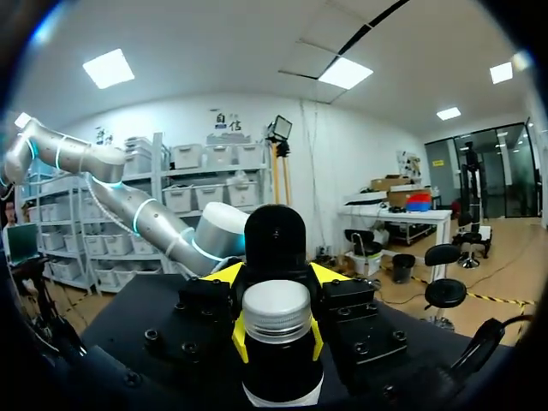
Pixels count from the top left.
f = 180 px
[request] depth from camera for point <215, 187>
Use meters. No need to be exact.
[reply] 1.6
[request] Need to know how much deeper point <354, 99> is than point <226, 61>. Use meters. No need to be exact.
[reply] 1.0
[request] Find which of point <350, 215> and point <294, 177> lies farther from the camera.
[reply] point <294, 177>
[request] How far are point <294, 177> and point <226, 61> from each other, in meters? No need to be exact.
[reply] 1.8
